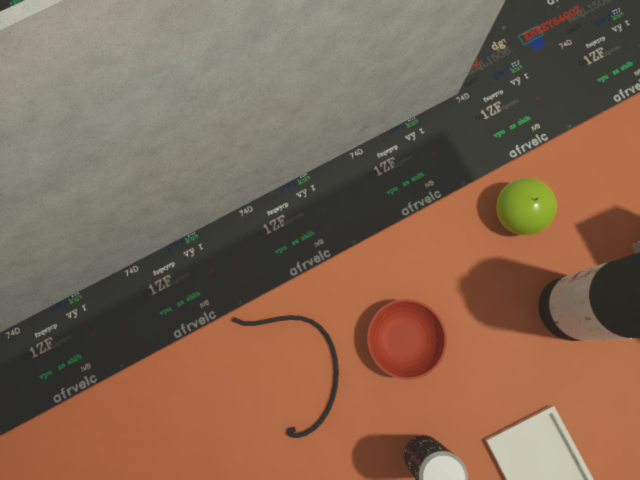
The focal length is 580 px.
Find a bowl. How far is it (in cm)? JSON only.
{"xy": [407, 339], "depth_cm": 77.9}
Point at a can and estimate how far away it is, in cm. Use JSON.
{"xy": [432, 460], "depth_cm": 62.6}
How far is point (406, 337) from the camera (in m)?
0.780
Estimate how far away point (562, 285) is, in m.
0.726
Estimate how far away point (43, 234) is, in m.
1.142
